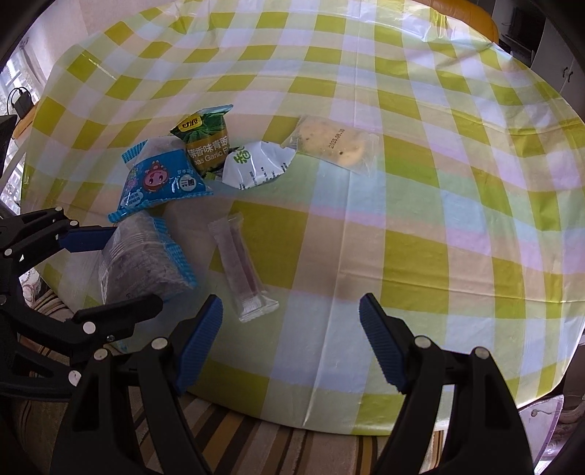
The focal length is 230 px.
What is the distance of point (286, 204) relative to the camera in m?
0.16

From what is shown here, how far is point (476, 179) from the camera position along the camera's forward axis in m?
0.17

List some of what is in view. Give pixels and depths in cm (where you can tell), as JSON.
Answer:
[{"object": "green pea packet", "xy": [205, 139], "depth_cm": 15.1}, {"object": "blue cartoon packet", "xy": [157, 179], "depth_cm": 13.2}, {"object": "yellow-green checked cloth", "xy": [420, 219], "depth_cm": 15.5}, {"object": "slim clear stick packet", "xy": [242, 266]}, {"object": "clear cookie packet", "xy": [332, 143]}, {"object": "striped cushion", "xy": [255, 439]}]

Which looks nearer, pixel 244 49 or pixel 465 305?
pixel 465 305

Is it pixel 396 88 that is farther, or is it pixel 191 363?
pixel 396 88

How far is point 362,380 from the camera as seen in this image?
11.0cm

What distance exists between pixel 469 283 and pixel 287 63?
0.36 metres

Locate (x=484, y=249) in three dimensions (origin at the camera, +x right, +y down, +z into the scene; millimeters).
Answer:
(168, 8, 143)

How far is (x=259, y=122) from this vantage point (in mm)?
203

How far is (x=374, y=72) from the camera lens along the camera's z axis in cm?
25.5

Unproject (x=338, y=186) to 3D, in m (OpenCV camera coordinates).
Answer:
(0.036, -0.041, 0.166)

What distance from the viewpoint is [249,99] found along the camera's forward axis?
22.5 cm

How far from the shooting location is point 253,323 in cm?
12.7

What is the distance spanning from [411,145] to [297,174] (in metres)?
0.13

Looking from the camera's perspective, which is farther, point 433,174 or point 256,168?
point 433,174

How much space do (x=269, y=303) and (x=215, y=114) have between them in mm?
142

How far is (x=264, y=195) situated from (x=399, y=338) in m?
0.13

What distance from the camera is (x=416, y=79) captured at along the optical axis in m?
0.24
